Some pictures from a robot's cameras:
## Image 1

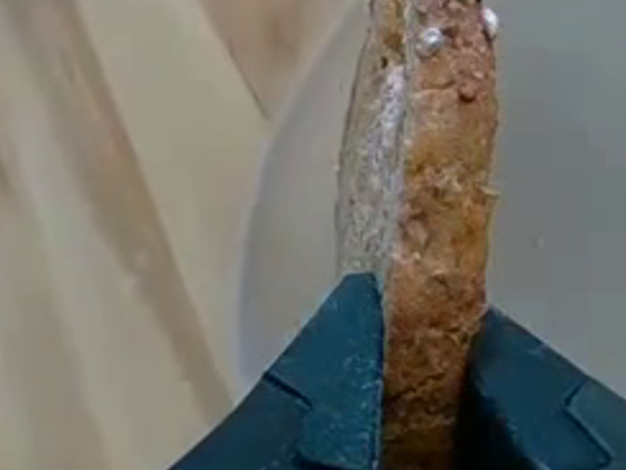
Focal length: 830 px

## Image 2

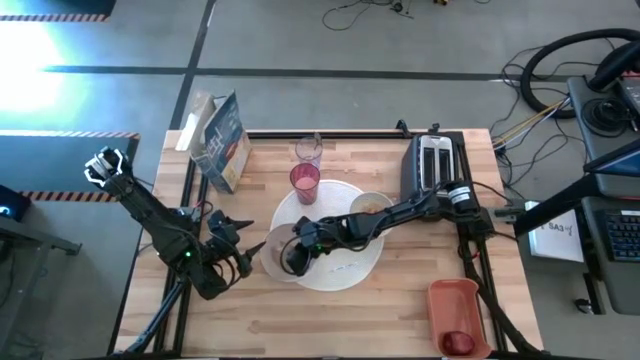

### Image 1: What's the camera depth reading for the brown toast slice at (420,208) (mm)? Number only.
89

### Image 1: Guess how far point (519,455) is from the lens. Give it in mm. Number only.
65

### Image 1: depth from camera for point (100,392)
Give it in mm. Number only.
258

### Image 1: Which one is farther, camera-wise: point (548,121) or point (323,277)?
point (323,277)

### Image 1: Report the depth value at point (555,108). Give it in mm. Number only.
189

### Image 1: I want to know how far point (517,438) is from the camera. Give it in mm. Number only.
67

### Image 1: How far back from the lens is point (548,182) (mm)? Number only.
186

